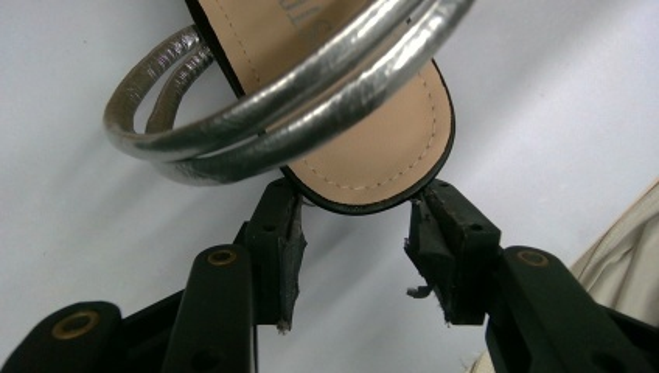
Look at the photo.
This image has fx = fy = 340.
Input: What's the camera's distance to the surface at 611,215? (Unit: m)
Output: 0.16 m
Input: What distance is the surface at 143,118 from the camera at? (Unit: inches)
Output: 5 in
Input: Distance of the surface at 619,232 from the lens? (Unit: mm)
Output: 162 mm
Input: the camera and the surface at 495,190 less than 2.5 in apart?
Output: no
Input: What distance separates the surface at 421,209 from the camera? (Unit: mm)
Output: 94 mm
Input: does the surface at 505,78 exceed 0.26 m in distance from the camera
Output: no
